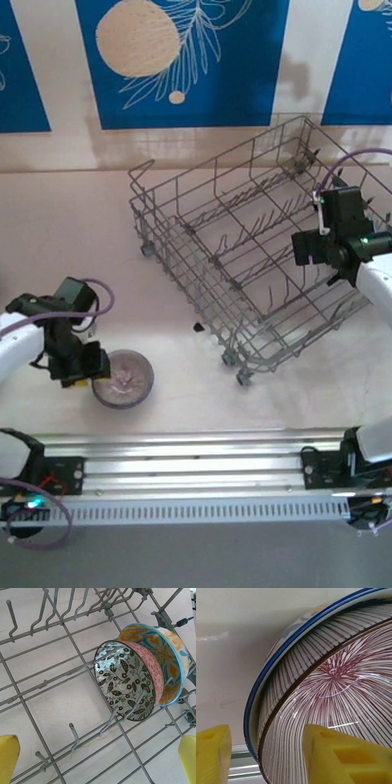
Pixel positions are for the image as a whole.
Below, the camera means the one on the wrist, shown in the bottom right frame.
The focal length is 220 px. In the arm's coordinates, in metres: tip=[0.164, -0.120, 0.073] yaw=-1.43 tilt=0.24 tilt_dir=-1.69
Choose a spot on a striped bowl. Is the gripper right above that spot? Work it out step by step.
Striped bowl: at (351, 683)
Where the gripper would land: (246, 665)
Gap right in the image ~ 0.066 m
Gap up in the image ~ -0.011 m
Image right, in the arm's axes = (cos(yaw), sin(yaw)) = (cos(-1.43), sin(-1.43)) = (0.140, -0.990)
Image up, in the arm's axes = (-sin(yaw), cos(yaw)) = (0.990, 0.140)
Move = gap right * image right + gap up * image up = 0.066 * (0.140, -0.990) + (-0.011) * (0.990, 0.140) = (-0.002, -0.067) m
Target = tip + move = (0.164, -0.120) + (-0.002, -0.067) = (0.162, -0.187) m
Distance to move = sqrt((-0.002)**2 + (-0.067)**2) = 0.067 m
Lined up (within 0.02 m)? 0.067 >= 0.02, so no
